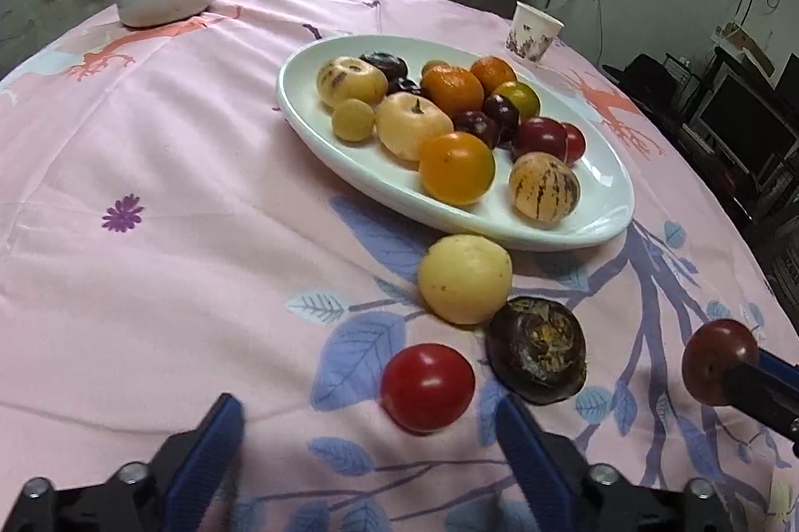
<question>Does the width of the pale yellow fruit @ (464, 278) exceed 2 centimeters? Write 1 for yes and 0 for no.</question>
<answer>1</answer>
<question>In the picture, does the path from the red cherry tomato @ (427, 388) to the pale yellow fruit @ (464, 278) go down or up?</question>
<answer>up</answer>
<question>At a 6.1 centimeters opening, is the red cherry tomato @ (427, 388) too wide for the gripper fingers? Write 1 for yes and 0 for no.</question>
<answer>0</answer>
